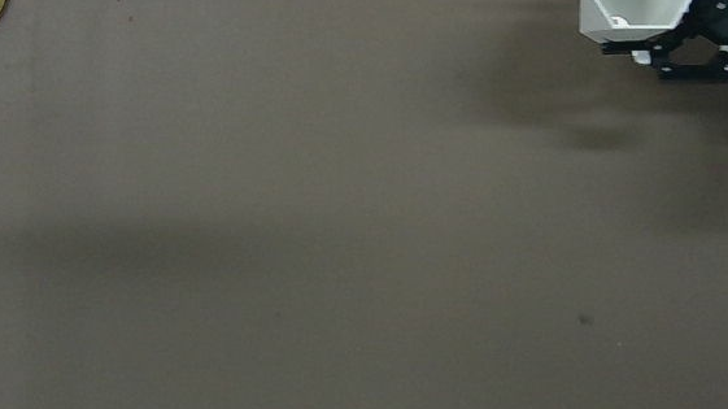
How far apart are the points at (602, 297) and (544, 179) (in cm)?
12.5
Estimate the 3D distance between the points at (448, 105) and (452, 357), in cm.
24.0
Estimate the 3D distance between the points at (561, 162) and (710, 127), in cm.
14.8
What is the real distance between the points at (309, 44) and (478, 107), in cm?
17.4
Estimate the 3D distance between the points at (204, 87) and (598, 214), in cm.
40.0
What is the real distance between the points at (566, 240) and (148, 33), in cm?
45.1
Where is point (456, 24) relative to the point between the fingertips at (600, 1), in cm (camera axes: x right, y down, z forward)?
-11.6, 0.4, 12.5
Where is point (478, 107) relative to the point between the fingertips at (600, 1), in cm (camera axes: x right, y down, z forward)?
-9.5, 8.5, 11.7
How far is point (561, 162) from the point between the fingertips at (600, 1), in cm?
17.9
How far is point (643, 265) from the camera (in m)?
0.843
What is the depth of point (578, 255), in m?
0.845
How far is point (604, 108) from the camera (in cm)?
85.2
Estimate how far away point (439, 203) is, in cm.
84.6
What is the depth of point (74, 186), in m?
0.843
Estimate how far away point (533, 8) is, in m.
0.865
